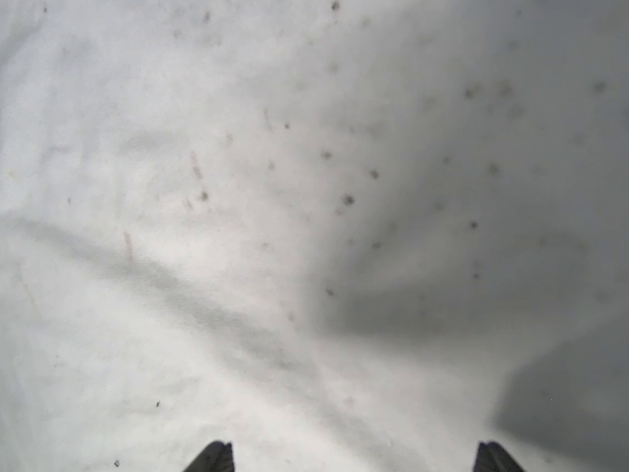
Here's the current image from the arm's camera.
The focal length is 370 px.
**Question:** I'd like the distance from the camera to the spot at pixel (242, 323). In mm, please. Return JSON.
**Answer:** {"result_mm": 141}

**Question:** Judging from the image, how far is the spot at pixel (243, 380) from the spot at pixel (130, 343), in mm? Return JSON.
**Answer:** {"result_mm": 64}

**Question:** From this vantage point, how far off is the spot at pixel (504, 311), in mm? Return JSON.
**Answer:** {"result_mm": 94}

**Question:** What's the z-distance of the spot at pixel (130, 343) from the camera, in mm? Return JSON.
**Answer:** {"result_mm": 176}

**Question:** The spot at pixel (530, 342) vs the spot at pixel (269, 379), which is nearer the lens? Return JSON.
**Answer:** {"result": "spot at pixel (530, 342)"}

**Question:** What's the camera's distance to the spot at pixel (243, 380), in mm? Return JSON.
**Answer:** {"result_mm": 144}

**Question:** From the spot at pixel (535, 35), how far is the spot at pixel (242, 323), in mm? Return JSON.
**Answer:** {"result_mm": 124}

